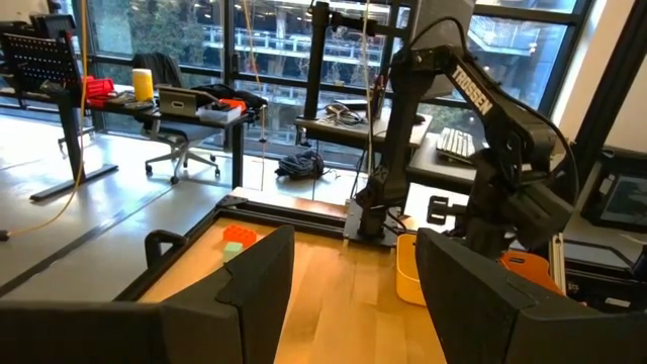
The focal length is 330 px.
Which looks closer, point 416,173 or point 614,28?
point 416,173

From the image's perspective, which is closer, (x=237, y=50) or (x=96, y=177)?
(x=96, y=177)

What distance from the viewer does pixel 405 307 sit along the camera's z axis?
1.930 feet

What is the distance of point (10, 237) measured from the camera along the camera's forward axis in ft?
6.492

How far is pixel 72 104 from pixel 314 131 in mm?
1703

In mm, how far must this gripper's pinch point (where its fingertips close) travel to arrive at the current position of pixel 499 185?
448

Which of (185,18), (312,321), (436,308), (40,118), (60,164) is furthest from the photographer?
(40,118)

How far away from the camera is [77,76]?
192.5 centimetres

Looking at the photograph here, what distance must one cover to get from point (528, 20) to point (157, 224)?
146.28 inches

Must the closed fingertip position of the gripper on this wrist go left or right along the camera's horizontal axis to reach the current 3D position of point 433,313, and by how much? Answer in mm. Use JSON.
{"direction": "right", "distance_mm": 20}

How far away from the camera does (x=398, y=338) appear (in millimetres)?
523

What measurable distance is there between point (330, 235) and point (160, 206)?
2.189 m

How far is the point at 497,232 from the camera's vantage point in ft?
1.669

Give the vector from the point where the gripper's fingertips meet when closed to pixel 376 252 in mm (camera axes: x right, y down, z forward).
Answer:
(104, 134, 635)

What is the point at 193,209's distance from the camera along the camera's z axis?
2.542 m

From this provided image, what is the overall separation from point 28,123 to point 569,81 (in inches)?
230.81

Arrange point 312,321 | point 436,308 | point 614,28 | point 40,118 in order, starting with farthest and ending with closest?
point 40,118, point 614,28, point 312,321, point 436,308

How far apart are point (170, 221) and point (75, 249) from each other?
0.572 metres

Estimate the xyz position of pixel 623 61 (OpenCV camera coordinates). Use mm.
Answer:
(506, -211, 551)

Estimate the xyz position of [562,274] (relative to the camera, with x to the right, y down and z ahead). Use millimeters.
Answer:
(473, 179, 647)

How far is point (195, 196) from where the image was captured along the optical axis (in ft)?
9.082

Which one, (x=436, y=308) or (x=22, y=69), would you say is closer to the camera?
(x=436, y=308)

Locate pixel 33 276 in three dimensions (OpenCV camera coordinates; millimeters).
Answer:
(-1546, 483, 1707)

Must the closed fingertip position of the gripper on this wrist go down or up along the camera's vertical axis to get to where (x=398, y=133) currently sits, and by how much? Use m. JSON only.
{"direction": "up", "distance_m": 0.122}

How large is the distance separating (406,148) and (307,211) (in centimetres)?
31.9

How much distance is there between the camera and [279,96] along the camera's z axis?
11.491 feet

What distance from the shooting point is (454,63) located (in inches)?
21.16
